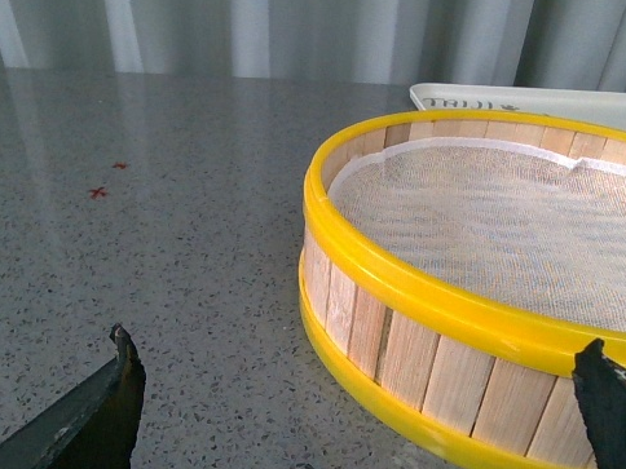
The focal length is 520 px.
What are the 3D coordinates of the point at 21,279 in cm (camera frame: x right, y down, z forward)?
(-15.1, 2.3, 26.4)

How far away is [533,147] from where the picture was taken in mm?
331

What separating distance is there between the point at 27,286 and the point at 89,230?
61 millimetres

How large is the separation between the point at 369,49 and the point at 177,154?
342mm

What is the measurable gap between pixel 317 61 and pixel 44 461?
664 mm

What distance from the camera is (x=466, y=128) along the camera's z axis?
1.084ft

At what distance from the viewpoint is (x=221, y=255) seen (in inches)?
11.51

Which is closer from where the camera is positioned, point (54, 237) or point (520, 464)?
point (520, 464)

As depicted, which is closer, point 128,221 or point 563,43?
point 128,221

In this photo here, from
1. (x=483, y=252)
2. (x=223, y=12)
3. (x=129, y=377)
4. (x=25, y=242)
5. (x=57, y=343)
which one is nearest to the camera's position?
(x=129, y=377)

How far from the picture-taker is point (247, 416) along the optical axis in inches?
7.60

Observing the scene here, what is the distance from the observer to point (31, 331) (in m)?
0.229

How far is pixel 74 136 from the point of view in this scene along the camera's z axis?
456 millimetres

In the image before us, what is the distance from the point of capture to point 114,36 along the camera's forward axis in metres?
0.644

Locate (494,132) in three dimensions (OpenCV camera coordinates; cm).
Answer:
(11.6, -6.5, 33.2)

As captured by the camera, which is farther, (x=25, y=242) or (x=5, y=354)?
(x=25, y=242)

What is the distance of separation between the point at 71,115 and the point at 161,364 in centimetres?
38.3

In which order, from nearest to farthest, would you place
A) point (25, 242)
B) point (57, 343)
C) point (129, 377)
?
point (129, 377), point (57, 343), point (25, 242)

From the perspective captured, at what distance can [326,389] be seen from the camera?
0.679 ft

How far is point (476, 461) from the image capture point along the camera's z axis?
0.173 meters

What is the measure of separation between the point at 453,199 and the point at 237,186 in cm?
15.5

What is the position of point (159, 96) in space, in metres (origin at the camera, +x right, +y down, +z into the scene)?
(-0.173, -0.155, 0.586)

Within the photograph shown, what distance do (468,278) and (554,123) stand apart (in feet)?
0.483
